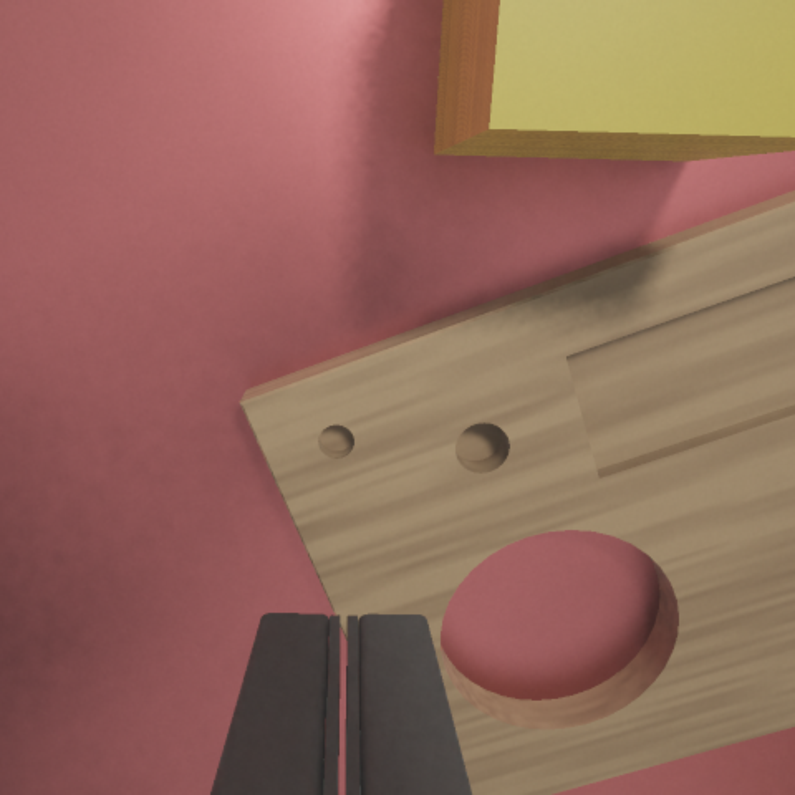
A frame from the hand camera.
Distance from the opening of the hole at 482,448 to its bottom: 0.6 cm
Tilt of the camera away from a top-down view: 18°
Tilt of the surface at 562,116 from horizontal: 0°
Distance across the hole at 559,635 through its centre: 4.8 cm
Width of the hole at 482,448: 1.0 cm
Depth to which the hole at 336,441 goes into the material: 0.4 cm
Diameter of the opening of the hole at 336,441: 0.7 cm
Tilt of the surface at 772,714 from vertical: 90°
